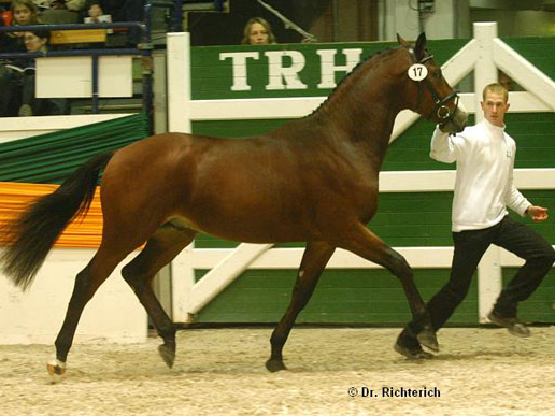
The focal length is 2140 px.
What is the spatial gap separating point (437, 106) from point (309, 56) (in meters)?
2.74

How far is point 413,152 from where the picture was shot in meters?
15.7

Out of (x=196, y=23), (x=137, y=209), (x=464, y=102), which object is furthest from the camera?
(x=196, y=23)

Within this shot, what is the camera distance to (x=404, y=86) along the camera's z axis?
43.8 feet

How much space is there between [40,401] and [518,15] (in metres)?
12.4

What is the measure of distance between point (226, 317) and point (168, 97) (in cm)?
172

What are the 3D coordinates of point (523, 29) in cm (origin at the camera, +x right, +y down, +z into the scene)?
(266, -193, 2309)

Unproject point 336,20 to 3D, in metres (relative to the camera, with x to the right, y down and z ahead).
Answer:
(0.61, -1.94, 22.14)

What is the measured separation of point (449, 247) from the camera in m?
15.6

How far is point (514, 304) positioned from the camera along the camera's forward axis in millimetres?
13921

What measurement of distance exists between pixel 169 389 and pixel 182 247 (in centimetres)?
187

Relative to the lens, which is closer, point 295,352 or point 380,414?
point 380,414

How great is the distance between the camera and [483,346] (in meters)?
14.6

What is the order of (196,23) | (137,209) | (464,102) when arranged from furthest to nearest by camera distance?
(196,23)
(464,102)
(137,209)

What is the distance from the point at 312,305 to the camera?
16.0 metres

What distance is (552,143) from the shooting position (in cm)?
1548

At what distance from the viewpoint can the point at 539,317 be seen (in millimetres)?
15754

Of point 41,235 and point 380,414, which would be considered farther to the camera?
point 41,235

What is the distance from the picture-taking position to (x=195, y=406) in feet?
36.9

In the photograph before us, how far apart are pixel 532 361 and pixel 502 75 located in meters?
3.02

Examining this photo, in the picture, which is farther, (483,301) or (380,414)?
(483,301)

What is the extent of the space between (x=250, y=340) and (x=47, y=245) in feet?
8.68

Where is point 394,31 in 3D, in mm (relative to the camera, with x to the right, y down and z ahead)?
(1172, -1772, 21462)
